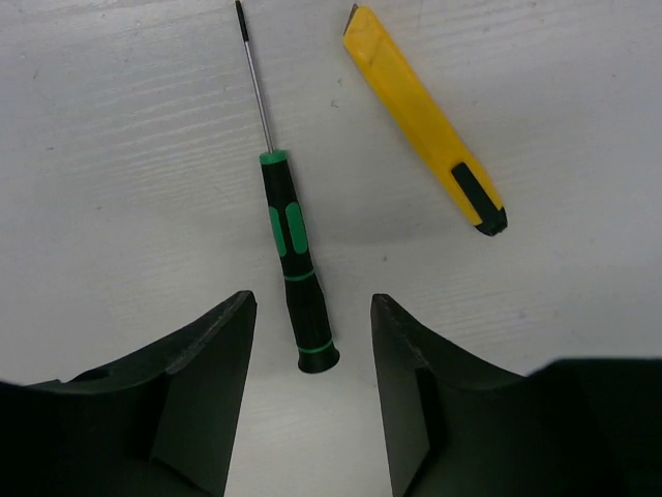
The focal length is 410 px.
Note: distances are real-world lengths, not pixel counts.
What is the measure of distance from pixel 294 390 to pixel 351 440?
0.162 ft

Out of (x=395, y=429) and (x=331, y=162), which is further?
(x=331, y=162)

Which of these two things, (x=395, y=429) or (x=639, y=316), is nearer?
(x=395, y=429)

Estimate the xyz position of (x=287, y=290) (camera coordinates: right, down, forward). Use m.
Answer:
(-0.017, 0.015, 0.168)

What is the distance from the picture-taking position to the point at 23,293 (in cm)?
17.1

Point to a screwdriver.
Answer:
(293, 259)

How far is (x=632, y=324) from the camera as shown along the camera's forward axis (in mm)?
201

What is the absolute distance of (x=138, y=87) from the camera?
0.460ft

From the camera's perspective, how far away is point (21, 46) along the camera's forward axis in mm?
133

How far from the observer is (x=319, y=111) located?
0.148m

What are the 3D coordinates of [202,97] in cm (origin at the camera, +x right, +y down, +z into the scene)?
(-4.4, -5.6, 14.3)

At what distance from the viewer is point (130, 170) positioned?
152mm

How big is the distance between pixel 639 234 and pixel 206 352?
19.1cm

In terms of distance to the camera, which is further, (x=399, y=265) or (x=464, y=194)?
(x=399, y=265)

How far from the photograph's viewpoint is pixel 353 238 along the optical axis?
17.1cm

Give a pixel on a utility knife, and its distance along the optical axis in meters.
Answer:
[424,116], 0.144 meters

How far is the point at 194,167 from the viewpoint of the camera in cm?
15.3

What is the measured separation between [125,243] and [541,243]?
0.178 m

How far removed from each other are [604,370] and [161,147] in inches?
5.97
